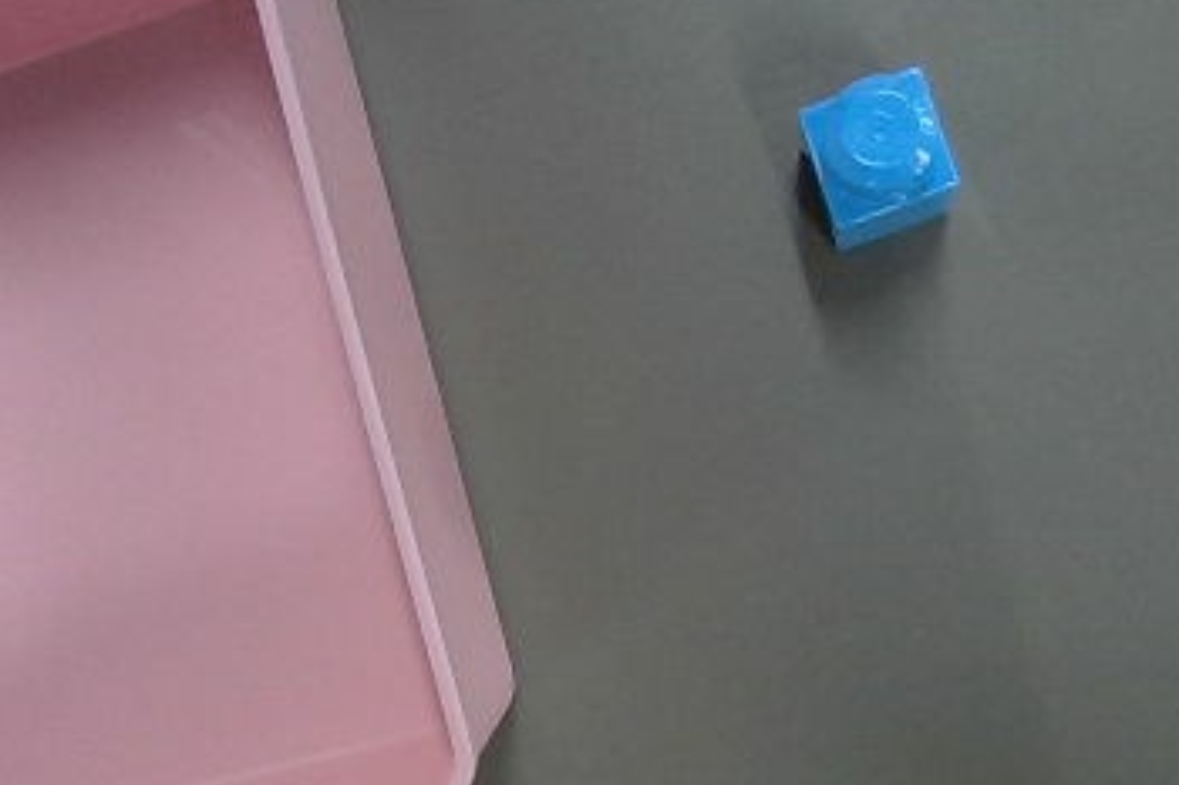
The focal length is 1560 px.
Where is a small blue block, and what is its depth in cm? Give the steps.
Pixel: (877, 139)
Edge pixels: (816, 177), (943, 134)
Size in pixels = sqrt((943 - 816)**2 + (177 - 134)**2) = 134 px
Physical size ~ 3.1 cm
Distance = focal length * physical size / size in pixels = 1560 * 3.1 / 134 = 36.1 cm
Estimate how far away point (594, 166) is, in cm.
42.8
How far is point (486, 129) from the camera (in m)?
0.433
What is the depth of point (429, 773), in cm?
38.8
